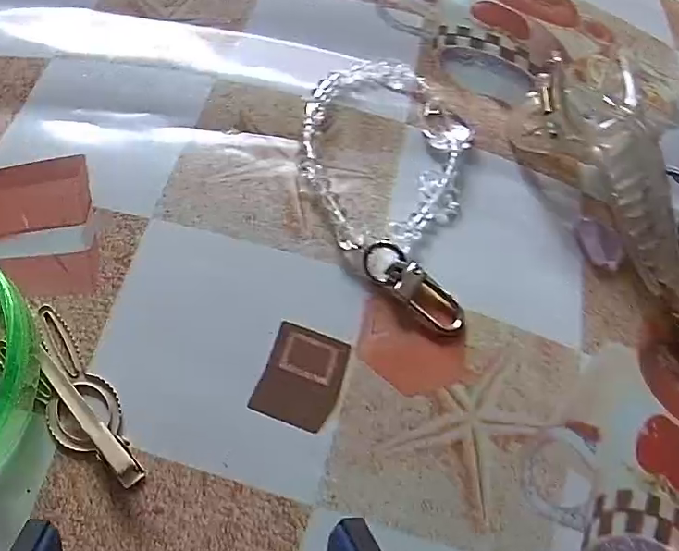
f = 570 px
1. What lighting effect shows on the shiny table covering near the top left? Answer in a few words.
Bright white glare streaks
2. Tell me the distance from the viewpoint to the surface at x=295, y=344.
0.147 m
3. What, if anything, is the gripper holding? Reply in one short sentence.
The gripper is not holding anything.
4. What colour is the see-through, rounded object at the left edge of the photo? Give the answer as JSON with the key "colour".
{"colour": "green"}
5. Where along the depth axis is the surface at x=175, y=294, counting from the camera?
0.149 m
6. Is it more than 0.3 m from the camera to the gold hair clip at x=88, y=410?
no
